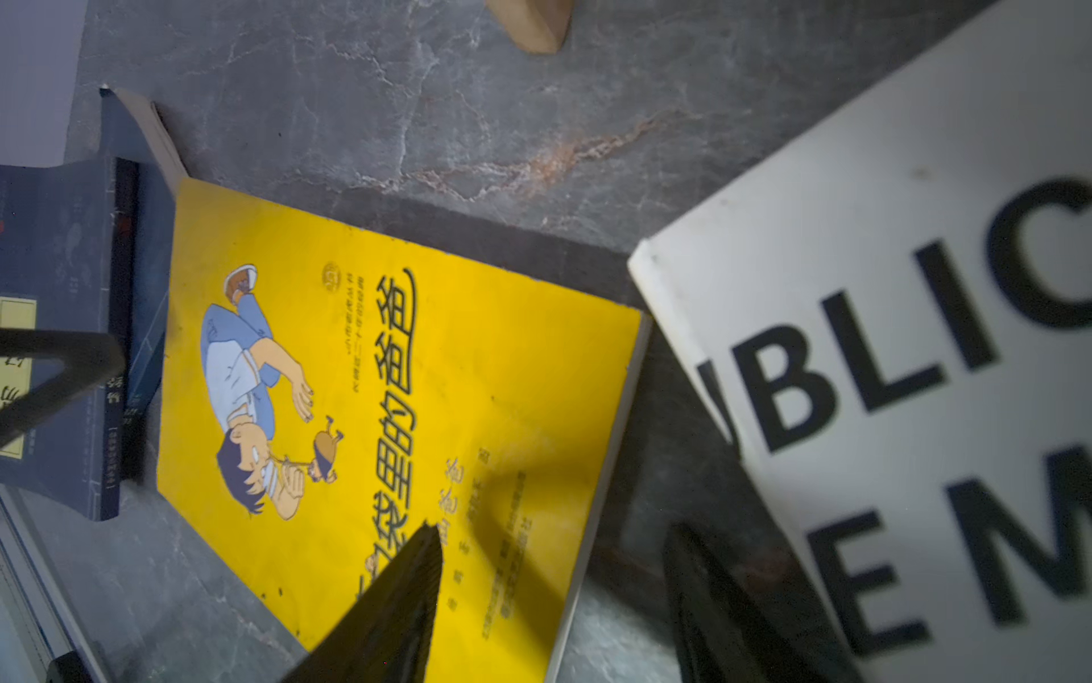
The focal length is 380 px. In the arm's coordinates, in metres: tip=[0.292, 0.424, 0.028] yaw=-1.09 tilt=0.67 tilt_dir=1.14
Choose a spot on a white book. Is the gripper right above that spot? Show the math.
White book: pixel (886, 296)
Where the gripper would land: (548, 548)
Error right in the picture: about 0.060 m
Error up in the picture: about 0.052 m
Picture right, in the arm's axes = (cos(yaw), sin(yaw)) = (cos(-1.09), sin(-1.09)) = (0.462, -0.887)
Picture up, in the arm's axes = (-sin(yaw), cos(yaw)) = (0.887, 0.462)
Move = error right * picture right + error up * picture up = 0.060 * (0.462, -0.887) + 0.052 * (0.887, 0.462) = (0.074, -0.029) m
Target = tip + move = (0.292, 0.424) + (0.074, -0.029) = (0.366, 0.395) m
Distance to move = sqrt(0.074^2 + (-0.029)^2) = 0.079 m
Lined up (within 0.02 m)? 0.079 >= 0.02, so no
